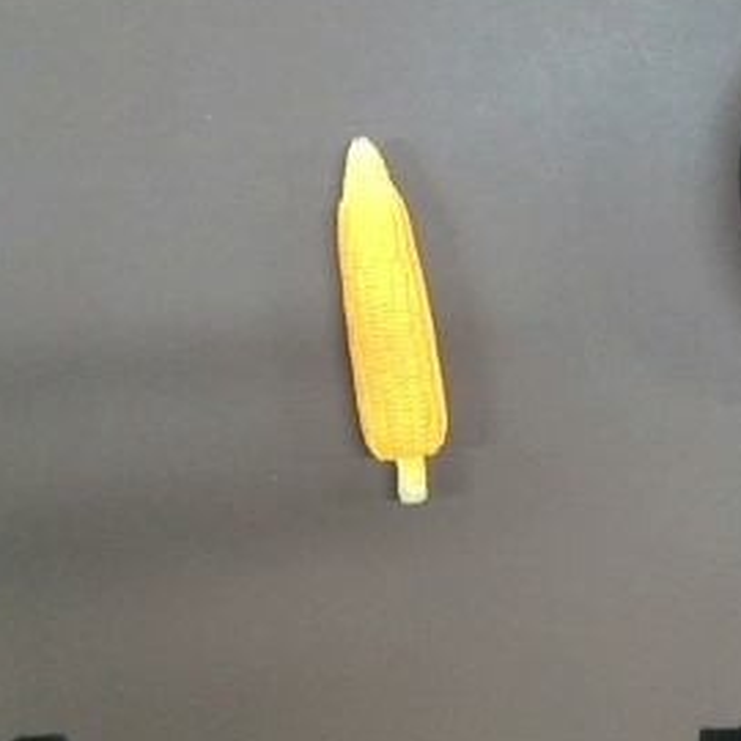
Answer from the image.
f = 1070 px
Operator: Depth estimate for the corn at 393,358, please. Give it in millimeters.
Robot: approximately 583 mm
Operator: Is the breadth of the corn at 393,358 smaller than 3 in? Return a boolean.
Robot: true
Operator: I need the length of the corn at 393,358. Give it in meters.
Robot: approximately 0.208 m
